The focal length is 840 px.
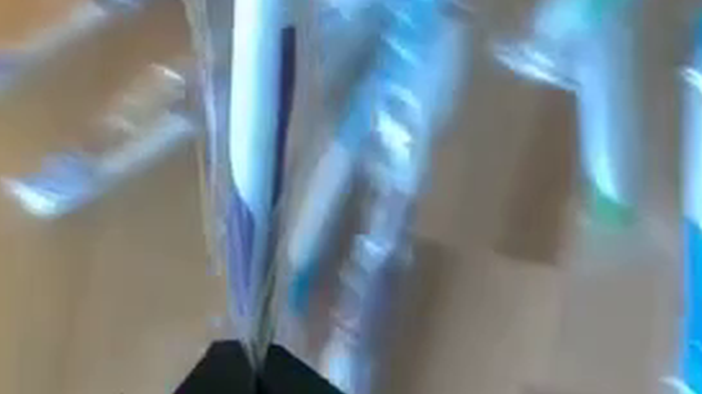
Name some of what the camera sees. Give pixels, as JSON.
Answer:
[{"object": "brush", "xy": [253, 14]}]

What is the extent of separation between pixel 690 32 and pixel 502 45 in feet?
0.17

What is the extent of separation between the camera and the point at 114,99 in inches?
10.70

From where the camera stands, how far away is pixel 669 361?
0.910 feet

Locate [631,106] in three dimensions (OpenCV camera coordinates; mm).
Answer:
(79, -26, 269)

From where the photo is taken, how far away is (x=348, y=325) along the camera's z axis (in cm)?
27.2

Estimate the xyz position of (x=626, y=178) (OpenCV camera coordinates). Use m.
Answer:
(0.079, -0.005, 0.271)

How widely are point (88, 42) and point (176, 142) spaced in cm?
4.5

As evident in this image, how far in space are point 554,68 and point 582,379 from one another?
3.82 inches

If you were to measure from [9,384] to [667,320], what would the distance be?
0.22 meters

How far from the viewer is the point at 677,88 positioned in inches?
10.59

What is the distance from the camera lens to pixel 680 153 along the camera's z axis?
0.886ft

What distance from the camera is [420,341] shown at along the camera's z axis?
0.918ft

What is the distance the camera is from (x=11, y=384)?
0.28 meters

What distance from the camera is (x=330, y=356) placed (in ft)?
0.90
